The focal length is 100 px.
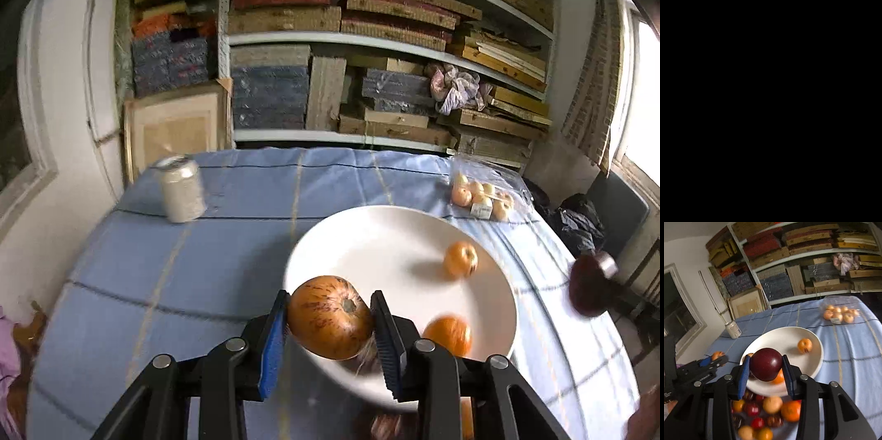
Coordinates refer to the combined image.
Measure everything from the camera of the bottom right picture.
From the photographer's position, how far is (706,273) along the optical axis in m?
1.19

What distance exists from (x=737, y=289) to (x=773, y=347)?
1482mm

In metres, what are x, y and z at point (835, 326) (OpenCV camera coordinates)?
(0.242, -0.018, 0.344)

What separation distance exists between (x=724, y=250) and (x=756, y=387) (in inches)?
70.26

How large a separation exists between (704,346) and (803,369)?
4.616ft

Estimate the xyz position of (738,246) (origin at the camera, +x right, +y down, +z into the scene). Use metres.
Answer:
(-0.441, -1.158, 1.000)

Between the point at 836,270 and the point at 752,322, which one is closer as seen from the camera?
the point at 752,322

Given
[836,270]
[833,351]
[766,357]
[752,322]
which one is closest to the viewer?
[766,357]

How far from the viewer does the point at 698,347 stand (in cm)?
111.3

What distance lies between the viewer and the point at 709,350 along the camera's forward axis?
0.52 meters

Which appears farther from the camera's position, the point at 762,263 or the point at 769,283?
the point at 769,283

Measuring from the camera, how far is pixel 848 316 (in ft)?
1.03

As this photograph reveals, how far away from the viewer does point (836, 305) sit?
14.73 inches

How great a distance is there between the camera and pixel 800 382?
3.02 inches

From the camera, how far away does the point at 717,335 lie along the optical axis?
4.676 feet

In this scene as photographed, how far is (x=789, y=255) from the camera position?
0.96 meters

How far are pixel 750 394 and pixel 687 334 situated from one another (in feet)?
4.55
